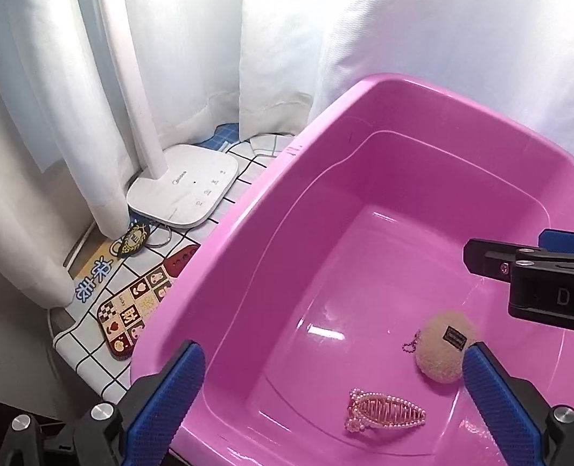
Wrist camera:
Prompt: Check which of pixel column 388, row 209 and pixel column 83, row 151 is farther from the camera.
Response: Pixel column 388, row 209.

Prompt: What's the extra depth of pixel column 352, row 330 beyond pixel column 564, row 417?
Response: 28.3 cm.

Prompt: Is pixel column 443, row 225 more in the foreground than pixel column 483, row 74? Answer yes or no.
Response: No.

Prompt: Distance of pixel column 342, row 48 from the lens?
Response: 26.0 cm.

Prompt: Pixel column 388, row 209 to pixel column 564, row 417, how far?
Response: 37.9 cm.

